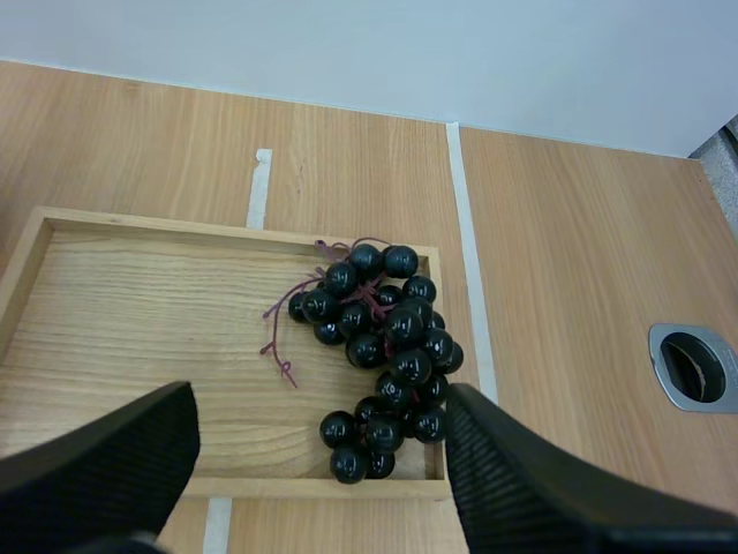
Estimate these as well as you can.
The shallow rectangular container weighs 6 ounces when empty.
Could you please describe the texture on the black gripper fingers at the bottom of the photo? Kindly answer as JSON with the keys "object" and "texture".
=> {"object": "gripper fingers", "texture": "ridged"}
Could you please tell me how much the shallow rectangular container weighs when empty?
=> It weighs 6 ounces when empty.
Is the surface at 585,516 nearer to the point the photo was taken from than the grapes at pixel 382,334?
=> Yes
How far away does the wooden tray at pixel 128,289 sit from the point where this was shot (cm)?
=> 27.5
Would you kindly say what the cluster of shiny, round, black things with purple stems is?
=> A bunch of dark grapes
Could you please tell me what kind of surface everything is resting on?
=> A light wood-grain tabletop
